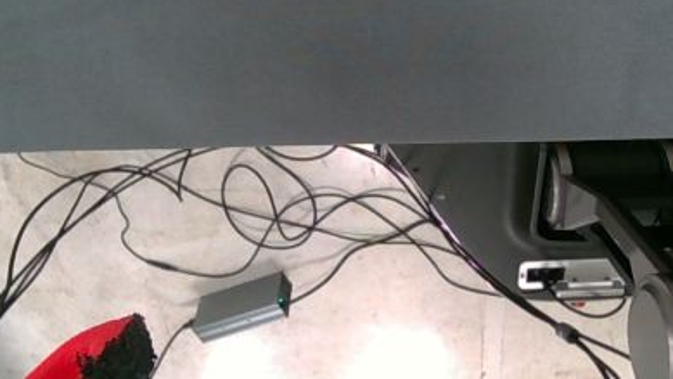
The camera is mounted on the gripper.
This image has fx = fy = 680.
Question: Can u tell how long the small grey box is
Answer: At full length, the small grey box measures close to 0.22 m.

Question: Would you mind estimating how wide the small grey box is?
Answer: The real width of the small grey box is roughly 0.10 m.

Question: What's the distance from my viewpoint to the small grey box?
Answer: Relative to the camera, the small grey box sits at a depth of 1.42 m.

